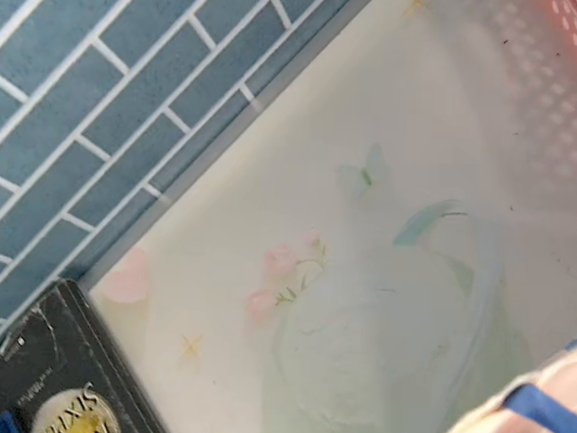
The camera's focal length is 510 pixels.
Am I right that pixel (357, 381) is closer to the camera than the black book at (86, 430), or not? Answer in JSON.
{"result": true}
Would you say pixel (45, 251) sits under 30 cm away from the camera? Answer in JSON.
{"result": false}
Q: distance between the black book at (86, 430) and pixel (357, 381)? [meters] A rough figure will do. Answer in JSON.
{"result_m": 0.23}
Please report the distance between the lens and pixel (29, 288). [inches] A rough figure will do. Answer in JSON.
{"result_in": 19}
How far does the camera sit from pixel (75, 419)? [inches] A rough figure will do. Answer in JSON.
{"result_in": 16}
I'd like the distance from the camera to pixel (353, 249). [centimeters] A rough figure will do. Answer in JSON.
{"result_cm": 39}
